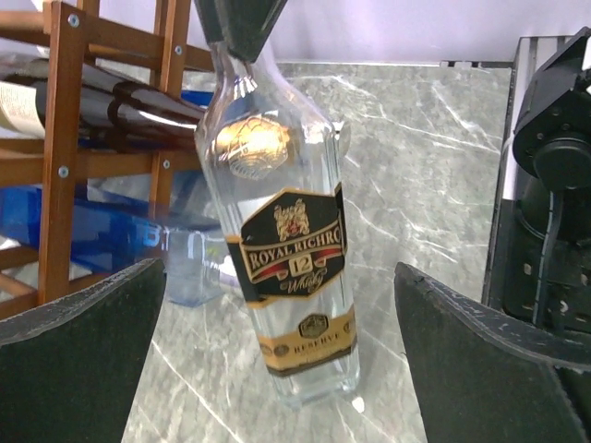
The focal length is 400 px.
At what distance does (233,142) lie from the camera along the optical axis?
0.575 ft

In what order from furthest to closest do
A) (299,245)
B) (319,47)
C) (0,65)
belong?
(319,47)
(0,65)
(299,245)

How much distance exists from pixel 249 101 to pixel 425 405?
13.5 cm

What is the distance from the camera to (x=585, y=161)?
0.792 ft

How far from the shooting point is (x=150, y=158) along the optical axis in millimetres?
367

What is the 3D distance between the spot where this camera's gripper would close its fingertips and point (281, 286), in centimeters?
5.9

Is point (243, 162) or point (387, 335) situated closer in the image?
point (243, 162)

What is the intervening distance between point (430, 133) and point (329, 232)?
0.30 meters

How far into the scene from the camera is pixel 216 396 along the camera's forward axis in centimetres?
32.1

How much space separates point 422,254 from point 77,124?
299 millimetres

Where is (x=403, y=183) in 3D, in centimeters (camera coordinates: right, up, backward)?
(11.1, 3.9, -41.1)

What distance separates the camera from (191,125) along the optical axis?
30.1 centimetres

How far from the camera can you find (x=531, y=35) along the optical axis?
0.51 m

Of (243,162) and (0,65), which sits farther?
(0,65)

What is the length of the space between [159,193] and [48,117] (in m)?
0.12

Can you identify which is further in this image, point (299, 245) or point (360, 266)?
point (360, 266)

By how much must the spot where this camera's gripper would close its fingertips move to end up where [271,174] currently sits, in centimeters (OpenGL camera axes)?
(-0.4, 3.9, -3.0)

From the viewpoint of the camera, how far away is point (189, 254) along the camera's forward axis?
294mm

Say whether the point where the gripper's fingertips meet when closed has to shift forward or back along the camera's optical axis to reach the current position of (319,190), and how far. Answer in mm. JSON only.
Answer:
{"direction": "forward", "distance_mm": 37}

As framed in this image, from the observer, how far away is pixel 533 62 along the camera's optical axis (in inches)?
18.90

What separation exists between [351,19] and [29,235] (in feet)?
1.61

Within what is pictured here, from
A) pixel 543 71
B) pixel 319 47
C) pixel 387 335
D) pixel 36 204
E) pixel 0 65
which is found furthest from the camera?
pixel 319 47

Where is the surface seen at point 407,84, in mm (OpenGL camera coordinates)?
(142, 174, -505)

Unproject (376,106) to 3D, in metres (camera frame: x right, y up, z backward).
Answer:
(0.100, 0.142, -0.494)

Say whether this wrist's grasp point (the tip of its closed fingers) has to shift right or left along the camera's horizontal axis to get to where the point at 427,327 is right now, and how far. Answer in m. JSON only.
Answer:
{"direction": "right", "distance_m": 0.044}

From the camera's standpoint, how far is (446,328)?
99 mm

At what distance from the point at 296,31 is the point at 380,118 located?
23.9 cm
